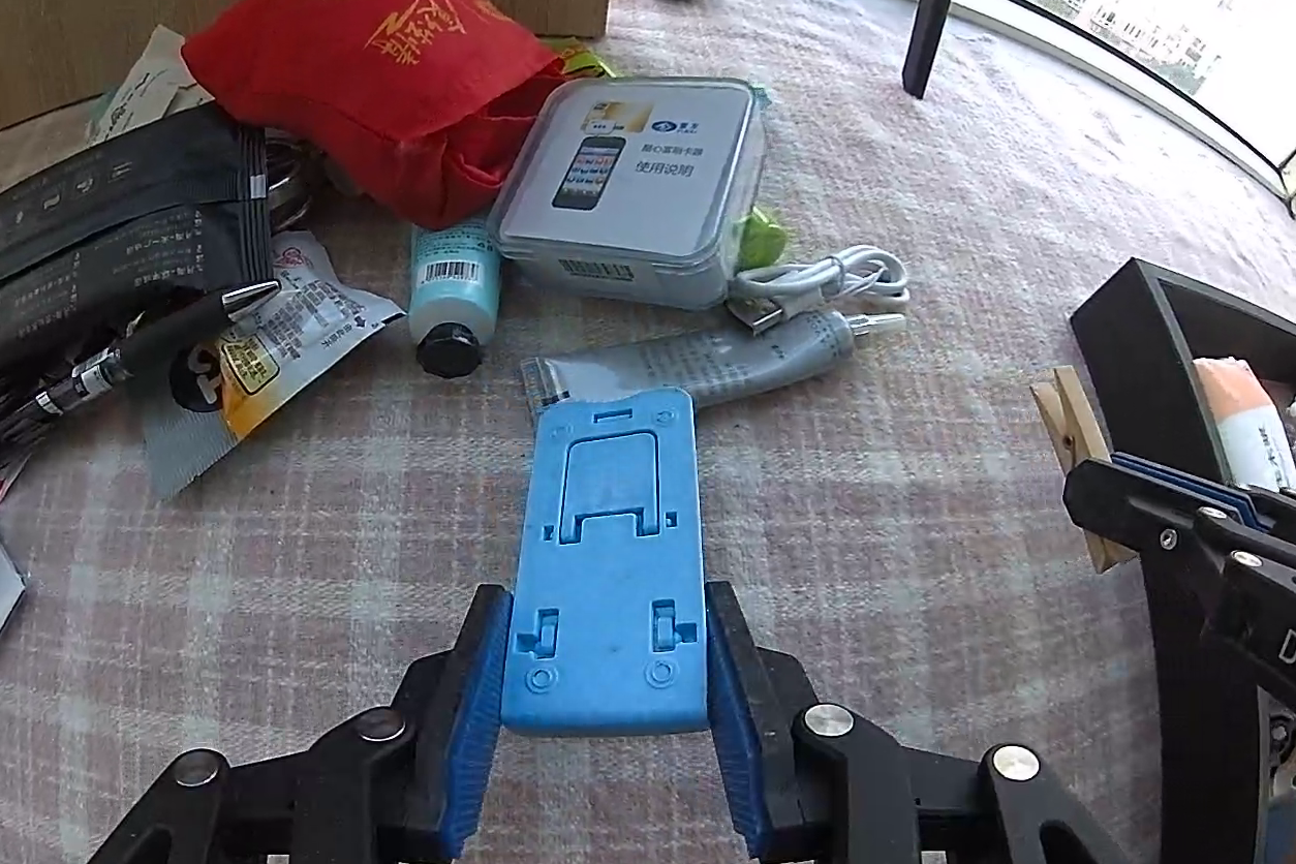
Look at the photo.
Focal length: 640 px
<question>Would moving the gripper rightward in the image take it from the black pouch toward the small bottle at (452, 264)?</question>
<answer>yes</answer>
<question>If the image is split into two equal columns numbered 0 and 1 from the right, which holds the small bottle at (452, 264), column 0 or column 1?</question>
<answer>column 1</answer>
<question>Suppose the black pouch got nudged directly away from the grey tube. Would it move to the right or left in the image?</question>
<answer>left</answer>
